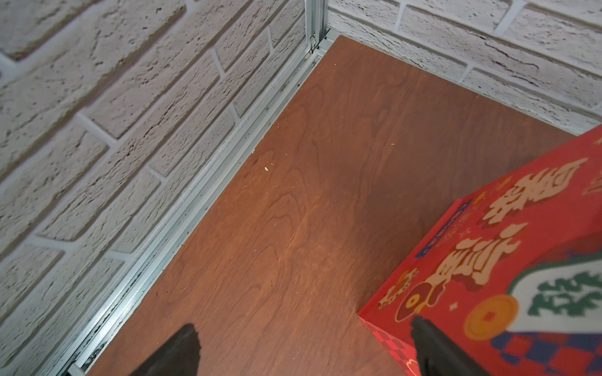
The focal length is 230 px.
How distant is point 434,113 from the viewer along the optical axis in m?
0.384

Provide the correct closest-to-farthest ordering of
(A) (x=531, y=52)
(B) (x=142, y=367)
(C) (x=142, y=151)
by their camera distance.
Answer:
(B) (x=142, y=367), (C) (x=142, y=151), (A) (x=531, y=52)

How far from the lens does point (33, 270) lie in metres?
0.248

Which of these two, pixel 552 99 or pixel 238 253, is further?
pixel 552 99

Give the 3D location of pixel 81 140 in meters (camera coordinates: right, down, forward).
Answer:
(-0.210, -0.043, 0.232)

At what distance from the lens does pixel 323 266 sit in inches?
12.17

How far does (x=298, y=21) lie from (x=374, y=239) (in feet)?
1.326

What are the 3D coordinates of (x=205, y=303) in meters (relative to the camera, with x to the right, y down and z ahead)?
(-0.123, 0.140, 0.301)

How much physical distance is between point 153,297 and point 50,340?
0.449 feet

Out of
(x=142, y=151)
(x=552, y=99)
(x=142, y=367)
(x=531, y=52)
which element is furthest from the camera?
(x=552, y=99)

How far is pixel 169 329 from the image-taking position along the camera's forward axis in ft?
0.961

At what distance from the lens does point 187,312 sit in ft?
0.981

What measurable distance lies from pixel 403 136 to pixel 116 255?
17.98 inches

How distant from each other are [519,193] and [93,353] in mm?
502

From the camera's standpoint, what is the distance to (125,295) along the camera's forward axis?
0.326 metres

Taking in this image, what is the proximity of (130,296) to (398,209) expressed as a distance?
39.2cm

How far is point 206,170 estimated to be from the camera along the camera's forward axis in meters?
0.398

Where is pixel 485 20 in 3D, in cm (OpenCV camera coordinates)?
(27.0, -22.9, 33.7)

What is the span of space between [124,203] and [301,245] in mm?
233

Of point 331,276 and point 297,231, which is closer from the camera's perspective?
point 331,276

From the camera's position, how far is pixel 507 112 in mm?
376

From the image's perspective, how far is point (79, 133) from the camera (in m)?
0.228

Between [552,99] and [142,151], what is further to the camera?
[552,99]
